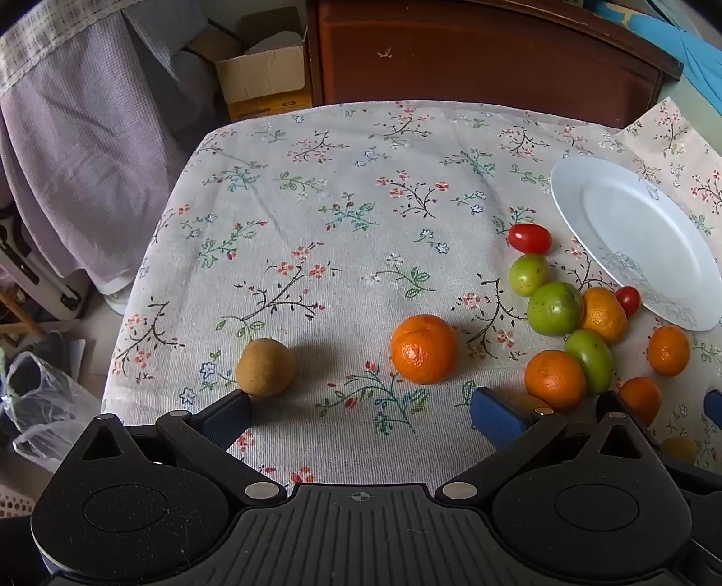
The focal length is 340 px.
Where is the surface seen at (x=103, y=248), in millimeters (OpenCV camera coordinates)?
(-396, -97, 396)

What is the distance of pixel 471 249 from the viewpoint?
0.680ft

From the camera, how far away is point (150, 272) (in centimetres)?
20.1

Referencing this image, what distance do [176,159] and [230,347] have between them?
1.209 feet

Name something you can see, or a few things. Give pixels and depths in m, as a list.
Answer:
- lone orange (424, 348): 0.144 m
- brown kiwi-like fruit (265, 368): 0.142 m

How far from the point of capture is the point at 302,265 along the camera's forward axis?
203 millimetres

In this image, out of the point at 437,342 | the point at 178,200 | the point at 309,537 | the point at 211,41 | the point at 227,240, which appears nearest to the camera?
the point at 309,537

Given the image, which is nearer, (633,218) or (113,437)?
(113,437)

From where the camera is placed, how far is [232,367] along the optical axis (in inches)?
6.48

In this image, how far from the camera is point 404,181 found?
0.819 feet

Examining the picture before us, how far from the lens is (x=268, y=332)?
0.578 feet

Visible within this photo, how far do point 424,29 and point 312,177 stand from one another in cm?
19.7

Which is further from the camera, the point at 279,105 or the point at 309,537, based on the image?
the point at 279,105

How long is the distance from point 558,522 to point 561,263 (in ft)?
0.664

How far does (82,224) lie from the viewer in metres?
0.358

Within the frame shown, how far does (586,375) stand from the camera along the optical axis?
139mm

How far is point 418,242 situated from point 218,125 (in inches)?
16.33

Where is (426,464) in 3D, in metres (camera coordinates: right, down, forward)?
(0.029, 0.068, 0.137)
